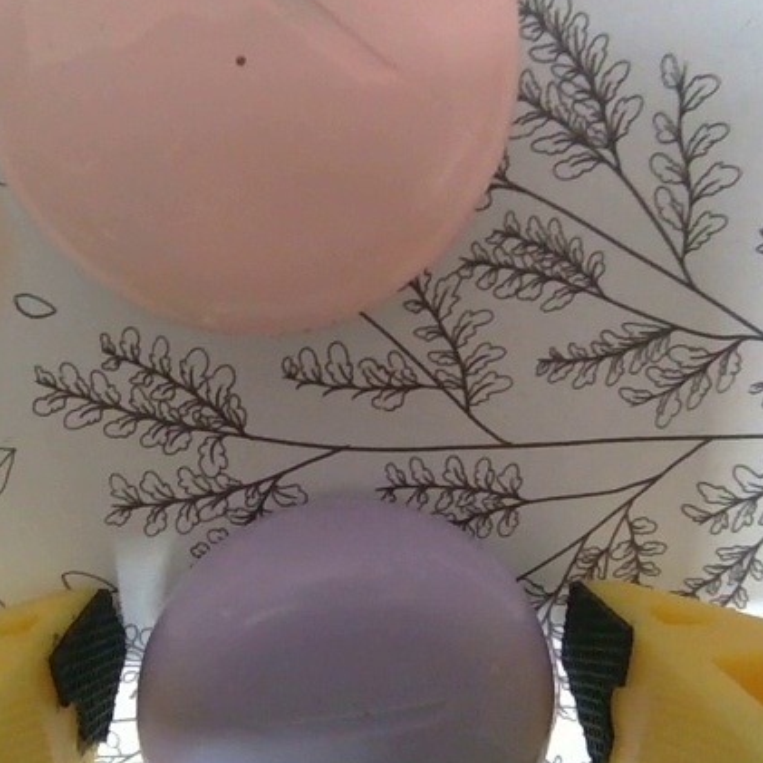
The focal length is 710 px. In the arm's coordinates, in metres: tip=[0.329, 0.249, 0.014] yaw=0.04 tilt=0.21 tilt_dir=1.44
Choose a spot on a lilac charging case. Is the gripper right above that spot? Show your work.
Lilac charging case: at (350, 629)
Where the gripper would land: (344, 617)
Offset right in the picture ≈ 0.000 m
Offset up in the picture ≈ 0.009 m
Picture right, in the arm's axes = (cos(yaw), sin(yaw)) = (cos(0.04), sin(0.04)) = (0.999, 0.040)
Picture up, in the arm's axes = (-sin(yaw), cos(yaw)) = (-0.040, 0.999)
Move = offset right · picture right + offset up · picture up = 0.000 · (0.999, 0.040) + 0.009 · (-0.040, 0.999) = (0.000, 0.009) m
New position = tip + move = (0.329, 0.249) + (0.000, 0.009) = (0.329, 0.258) m
Length of the move = √(0.000² + 0.009²) = 0.009 m
Lined up (within 0.02 m)? 0.009 < 0.02, so yes
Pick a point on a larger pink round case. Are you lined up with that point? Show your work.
Larger pink round case: at (243, 102)
Where the gripper would land: (344, 617)
Offset right in the picture ≈ -0.009 m
Offset up in the picture ≈ 0.062 m
Picture right, in the arm's axes = (cos(yaw), sin(yaw)) = (cos(0.04), sin(0.04)) = (0.999, 0.040)
Picture up, in the arm's axes = (-sin(yaw), cos(yaw)) = (-0.040, 0.999)
Move = offset right · picture right + offset up · picture up = -0.009 · (0.999, 0.040) + 0.062 · (-0.040, 0.999) = (-0.011, 0.062) m
New position = tip + move = (0.329, 0.249) + (-0.011, 0.062) = (0.318, 0.311) m
Length of the move = √((-0.011)² + 0.062²) = 0.063 m
Lined up (within 0.02 m)? 0.063 ≥ 0.02, so no
